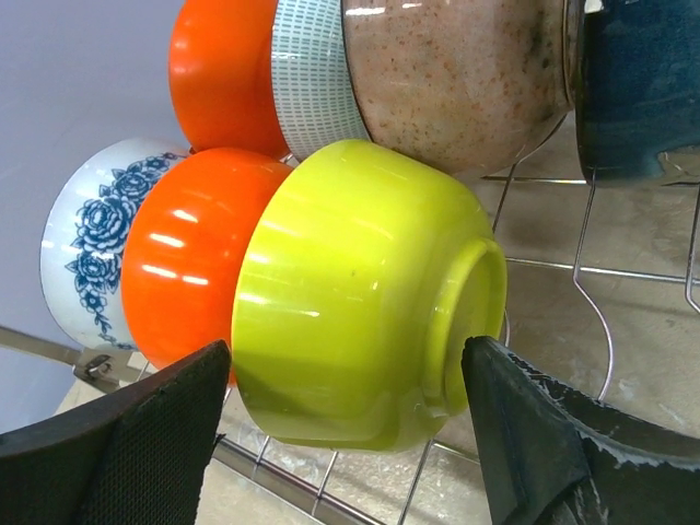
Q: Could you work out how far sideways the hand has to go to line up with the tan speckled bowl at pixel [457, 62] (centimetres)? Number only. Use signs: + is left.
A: -3.3
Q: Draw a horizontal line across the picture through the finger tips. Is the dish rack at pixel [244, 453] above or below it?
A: Below.
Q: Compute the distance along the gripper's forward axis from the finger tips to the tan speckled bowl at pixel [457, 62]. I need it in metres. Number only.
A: 0.067
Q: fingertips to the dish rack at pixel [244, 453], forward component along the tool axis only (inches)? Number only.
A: 1.0
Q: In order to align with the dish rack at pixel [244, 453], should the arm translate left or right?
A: left
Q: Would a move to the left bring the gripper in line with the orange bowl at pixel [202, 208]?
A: Yes.
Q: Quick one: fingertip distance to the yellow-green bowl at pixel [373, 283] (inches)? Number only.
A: 1.3
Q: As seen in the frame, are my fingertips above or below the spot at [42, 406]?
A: Above.
